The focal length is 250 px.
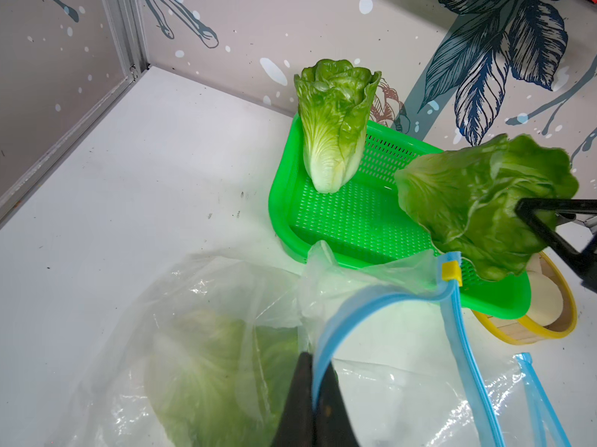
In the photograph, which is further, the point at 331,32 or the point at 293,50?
the point at 293,50

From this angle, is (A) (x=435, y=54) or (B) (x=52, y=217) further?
(A) (x=435, y=54)

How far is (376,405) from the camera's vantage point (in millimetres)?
308

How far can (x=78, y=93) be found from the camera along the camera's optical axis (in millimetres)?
433

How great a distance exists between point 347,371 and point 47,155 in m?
0.534

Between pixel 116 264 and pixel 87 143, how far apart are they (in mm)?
192

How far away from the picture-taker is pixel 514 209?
0.231 meters

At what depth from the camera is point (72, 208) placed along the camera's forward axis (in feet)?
1.081

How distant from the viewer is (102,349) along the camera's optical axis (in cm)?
26.9

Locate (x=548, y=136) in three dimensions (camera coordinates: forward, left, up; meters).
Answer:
(0.537, -0.566, 0.185)

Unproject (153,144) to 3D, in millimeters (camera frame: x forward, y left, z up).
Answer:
(408, 230, 119)

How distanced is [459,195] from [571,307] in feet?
1.128

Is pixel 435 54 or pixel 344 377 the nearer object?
pixel 344 377

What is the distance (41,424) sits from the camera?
0.234 m

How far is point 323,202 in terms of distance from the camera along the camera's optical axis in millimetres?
435

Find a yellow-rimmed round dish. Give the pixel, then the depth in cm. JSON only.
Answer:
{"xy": [546, 322], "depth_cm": 35.5}

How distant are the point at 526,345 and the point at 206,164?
1.973ft

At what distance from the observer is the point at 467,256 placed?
0.858 feet
